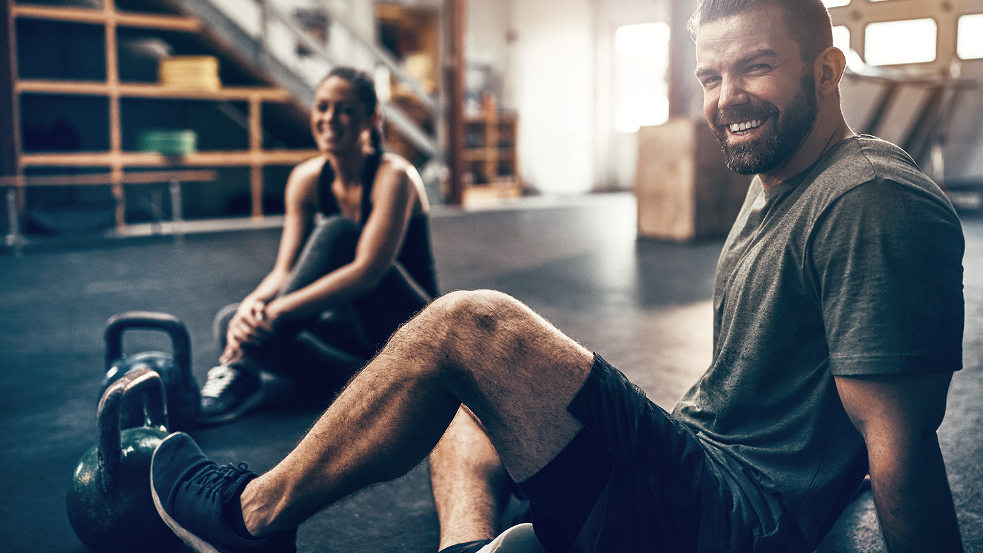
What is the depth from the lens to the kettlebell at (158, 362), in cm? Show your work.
Edges: (141, 311), (141, 424)
Actual size across the view ≈ 30.7 cm
Size in the image = 424 - 311 = 113 px
Focal length ≈ 760 px
Distance from the camera = focal length · actual size / size in the image = 760 · 30.7 / 113 = 206.5 cm
